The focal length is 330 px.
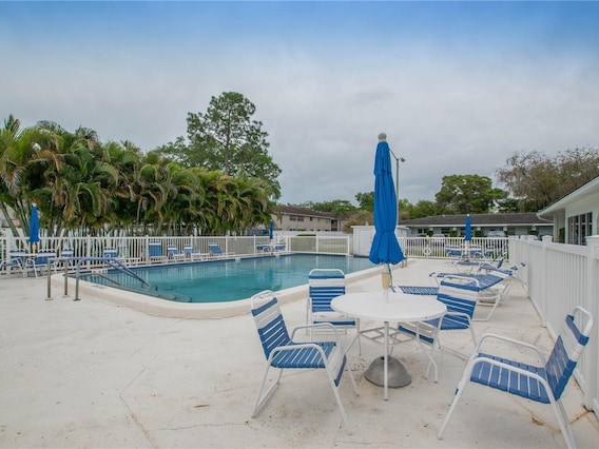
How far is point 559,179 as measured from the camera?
29.8m

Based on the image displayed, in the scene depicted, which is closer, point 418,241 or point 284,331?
point 284,331

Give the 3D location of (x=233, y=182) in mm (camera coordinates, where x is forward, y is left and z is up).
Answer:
(19411, 3888, 2455)

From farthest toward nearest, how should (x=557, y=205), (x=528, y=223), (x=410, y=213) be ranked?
(x=410, y=213) > (x=528, y=223) > (x=557, y=205)

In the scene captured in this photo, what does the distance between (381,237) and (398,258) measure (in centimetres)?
29

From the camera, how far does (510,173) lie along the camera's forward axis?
108 feet

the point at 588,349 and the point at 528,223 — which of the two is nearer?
the point at 588,349

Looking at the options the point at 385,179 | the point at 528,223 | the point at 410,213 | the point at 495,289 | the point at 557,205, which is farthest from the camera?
the point at 410,213

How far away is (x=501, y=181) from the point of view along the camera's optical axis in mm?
33783

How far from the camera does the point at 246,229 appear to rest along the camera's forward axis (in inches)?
870

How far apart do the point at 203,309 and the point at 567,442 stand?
4666 millimetres

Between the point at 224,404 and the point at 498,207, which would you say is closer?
the point at 224,404

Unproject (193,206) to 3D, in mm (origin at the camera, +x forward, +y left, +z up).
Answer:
(16818, 5423, 947)

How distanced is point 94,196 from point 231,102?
19.7 m

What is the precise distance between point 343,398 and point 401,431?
0.59 meters

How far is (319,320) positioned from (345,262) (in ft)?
43.8

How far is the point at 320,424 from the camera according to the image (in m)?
2.44

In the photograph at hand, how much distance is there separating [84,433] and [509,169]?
3839cm

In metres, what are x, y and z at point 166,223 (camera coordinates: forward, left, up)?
(16.64, 6.76, 0.03)

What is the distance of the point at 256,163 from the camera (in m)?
30.3

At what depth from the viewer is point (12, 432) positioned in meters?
2.31

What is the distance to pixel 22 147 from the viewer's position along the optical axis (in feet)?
34.0

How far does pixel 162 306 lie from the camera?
220 inches
